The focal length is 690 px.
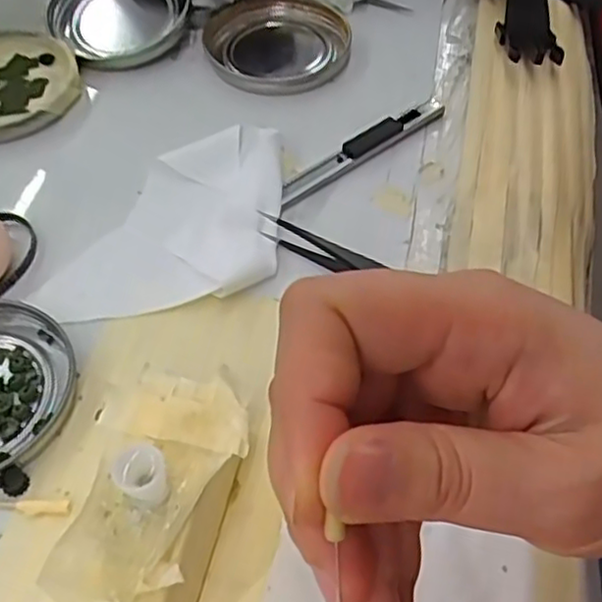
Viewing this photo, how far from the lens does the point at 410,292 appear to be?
0.140 m

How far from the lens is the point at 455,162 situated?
0.337 meters

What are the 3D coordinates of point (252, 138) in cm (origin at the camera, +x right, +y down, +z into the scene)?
(-2.2, -7.8, 34.8)

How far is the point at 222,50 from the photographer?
0.399 meters

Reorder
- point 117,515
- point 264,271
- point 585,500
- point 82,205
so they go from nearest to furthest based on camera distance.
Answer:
point 585,500 < point 117,515 < point 264,271 < point 82,205

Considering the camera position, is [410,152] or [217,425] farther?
[410,152]

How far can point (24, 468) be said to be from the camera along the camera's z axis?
0.256 m

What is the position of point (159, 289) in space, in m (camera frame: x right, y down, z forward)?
(-0.058, -0.004, 0.302)

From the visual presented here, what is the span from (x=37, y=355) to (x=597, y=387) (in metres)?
0.219

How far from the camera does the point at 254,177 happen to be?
0.330 meters

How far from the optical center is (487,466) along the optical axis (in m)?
0.135

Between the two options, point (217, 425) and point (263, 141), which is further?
point (263, 141)

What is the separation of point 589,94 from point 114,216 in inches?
10.30

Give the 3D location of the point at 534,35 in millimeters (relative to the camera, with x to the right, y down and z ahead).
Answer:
(124, -140, 364)

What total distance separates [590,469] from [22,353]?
22.6cm

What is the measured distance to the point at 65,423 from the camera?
266mm

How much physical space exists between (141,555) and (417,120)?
245 millimetres

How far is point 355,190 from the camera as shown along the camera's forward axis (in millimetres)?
326

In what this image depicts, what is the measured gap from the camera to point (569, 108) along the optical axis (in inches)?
14.16

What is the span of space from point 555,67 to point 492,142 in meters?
0.067

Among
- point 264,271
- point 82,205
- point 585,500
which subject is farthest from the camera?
point 82,205

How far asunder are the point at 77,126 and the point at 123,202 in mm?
61

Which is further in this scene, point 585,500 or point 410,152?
point 410,152
